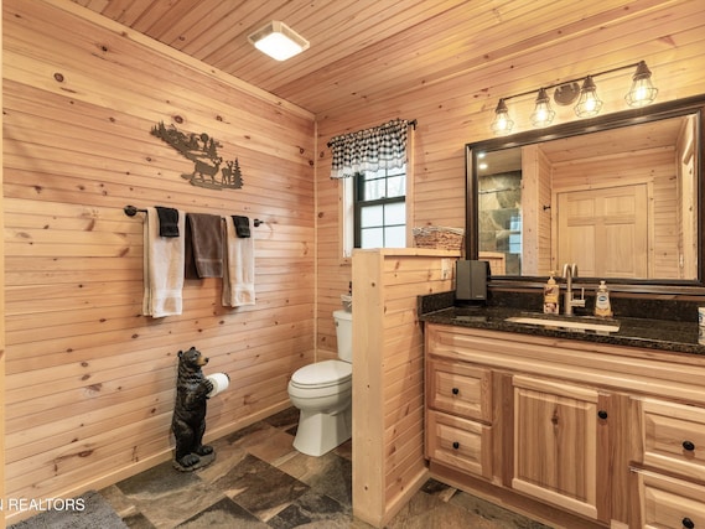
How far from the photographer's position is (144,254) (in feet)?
6.91

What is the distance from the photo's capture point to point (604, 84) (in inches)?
73.2

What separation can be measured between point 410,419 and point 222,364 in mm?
1399

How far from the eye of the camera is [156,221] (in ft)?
6.90

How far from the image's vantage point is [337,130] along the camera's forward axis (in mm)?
3057

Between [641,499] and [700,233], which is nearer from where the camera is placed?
[641,499]

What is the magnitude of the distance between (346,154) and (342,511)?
2.46 metres

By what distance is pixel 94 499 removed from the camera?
6.09 feet

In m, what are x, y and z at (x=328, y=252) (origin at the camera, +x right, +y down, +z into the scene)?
(-0.21, -0.11, 3.14)

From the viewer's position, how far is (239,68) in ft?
8.10

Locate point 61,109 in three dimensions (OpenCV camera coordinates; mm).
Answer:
(-1479, -790, 1852)

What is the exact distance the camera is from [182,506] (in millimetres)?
1809

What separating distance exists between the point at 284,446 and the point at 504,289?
1784mm

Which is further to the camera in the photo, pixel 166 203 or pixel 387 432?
pixel 166 203

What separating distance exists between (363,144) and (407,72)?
2.03 feet

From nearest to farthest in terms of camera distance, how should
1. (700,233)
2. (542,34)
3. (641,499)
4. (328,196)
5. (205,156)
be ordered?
(641,499), (700,233), (542,34), (205,156), (328,196)

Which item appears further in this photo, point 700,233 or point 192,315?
point 192,315

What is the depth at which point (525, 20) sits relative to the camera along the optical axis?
6.24 feet

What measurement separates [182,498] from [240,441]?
58 centimetres

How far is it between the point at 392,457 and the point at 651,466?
1.06 metres

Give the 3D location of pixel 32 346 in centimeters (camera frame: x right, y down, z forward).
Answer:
(-154, 40, 177)

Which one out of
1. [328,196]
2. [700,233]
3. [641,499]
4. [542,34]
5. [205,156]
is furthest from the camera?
[328,196]

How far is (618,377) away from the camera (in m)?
1.36
